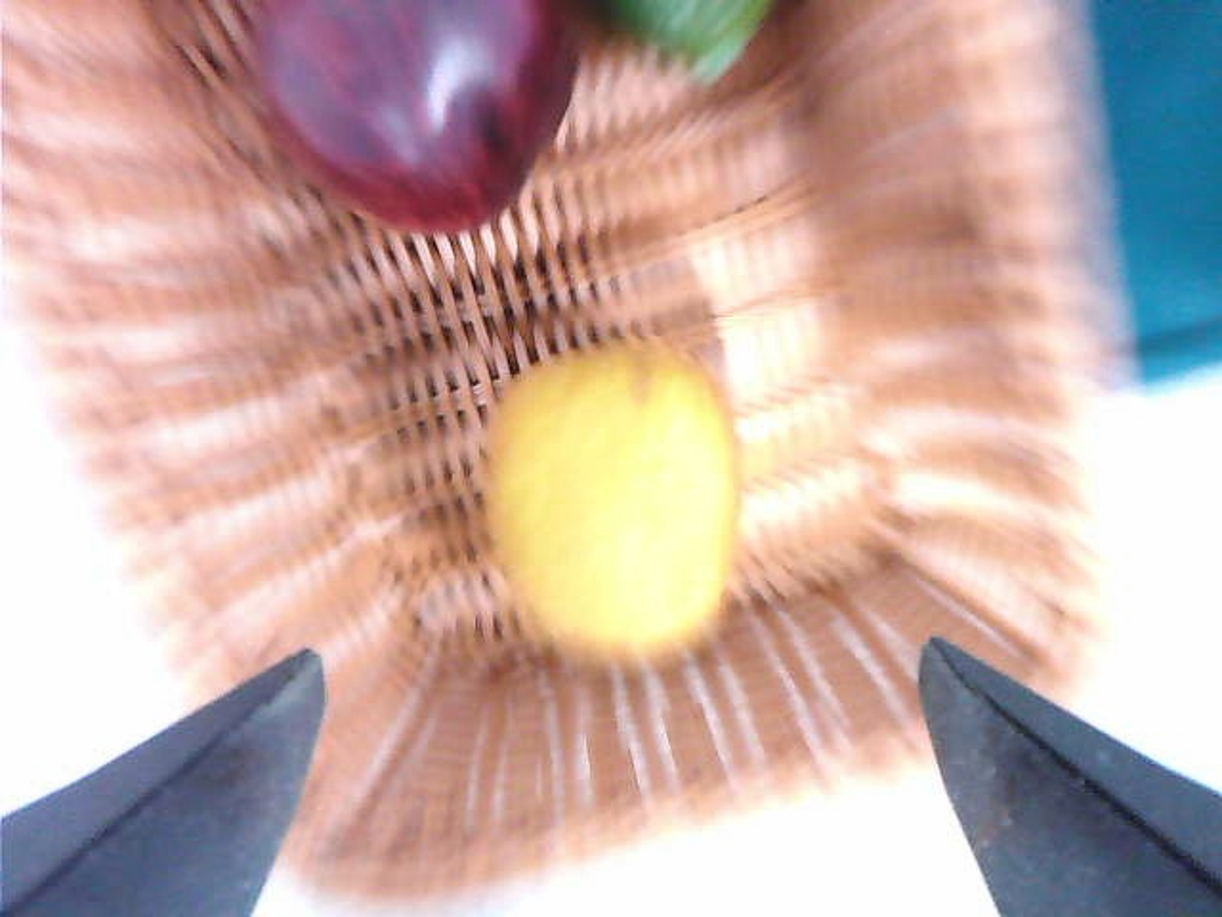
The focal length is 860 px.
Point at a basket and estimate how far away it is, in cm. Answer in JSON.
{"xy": [898, 384], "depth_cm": 20.0}
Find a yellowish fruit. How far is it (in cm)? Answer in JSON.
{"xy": [611, 499], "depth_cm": 17.8}
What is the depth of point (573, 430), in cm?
17.8
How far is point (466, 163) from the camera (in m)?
0.170
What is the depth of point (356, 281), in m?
0.220
